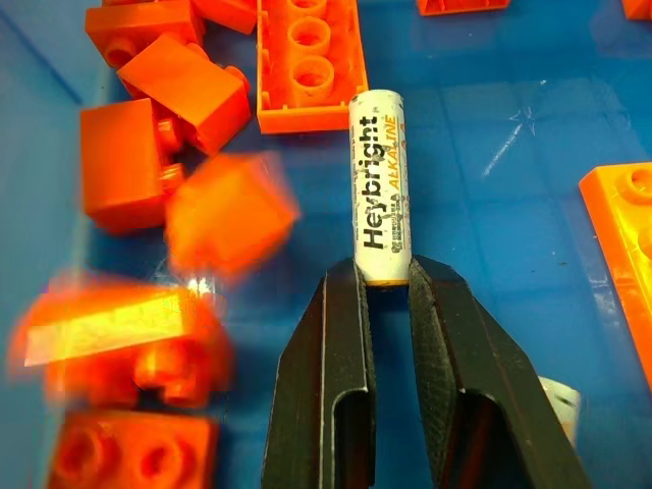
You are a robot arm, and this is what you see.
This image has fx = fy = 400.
Input: Let me know the depth of the surface at (340,217). (Unit: inches) Reply in plain English.
Output: Roughly 4.5 in from the viewpoint.
Input: Distance of the surface at (644,373) relative to the surface at (458,267) (inches)? Reply in plain English.
Output: Looks like 2.0 in.
Input: Distance from camera: which is greater, the surface at (186,25) or the surface at (644,373)? Reply in plain English.
Output: The surface at (186,25) is farther.
Input: Is the surface at (537,100) farther from the camera than the surface at (458,267), or is it the other way around? Reply in plain English.
Output: It would be the surface at (537,100).
Input: What's the distance to the surface at (255,419) from the camera position (inches)? Reply in plain English.
Output: About 3.7 in from the camera.
Input: In this photo, does the surface at (84,203) lie less than 2.9 in from the point the shot was taken from? (yes/no)
Output: no
Input: What's the spatial distance between the surface at (186,25) and the surface at (537,100) (inches)? Reply in plain English.
Output: Roughly 4.4 in in a straight line.
